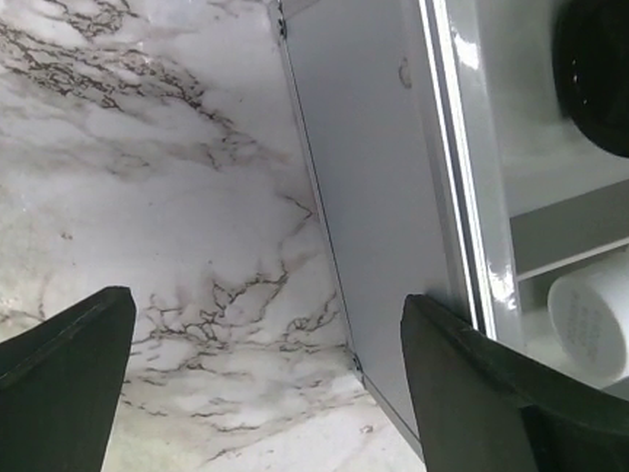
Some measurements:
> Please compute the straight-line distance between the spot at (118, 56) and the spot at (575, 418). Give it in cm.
The segment joining the spot at (118, 56) and the spot at (575, 418) has a length of 18.5 centimetres.
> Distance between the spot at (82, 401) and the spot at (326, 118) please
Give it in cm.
The actual distance between the spot at (82, 401) and the spot at (326, 118) is close to 11.5 centimetres.
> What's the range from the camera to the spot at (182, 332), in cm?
From the viewpoint of this photo, the spot at (182, 332) is 22.7 centimetres away.
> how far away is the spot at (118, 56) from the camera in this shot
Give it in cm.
The spot at (118, 56) has a depth from the camera of 19.8 centimetres.
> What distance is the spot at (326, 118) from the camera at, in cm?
The spot at (326, 118) has a depth from the camera of 18.7 centimetres.
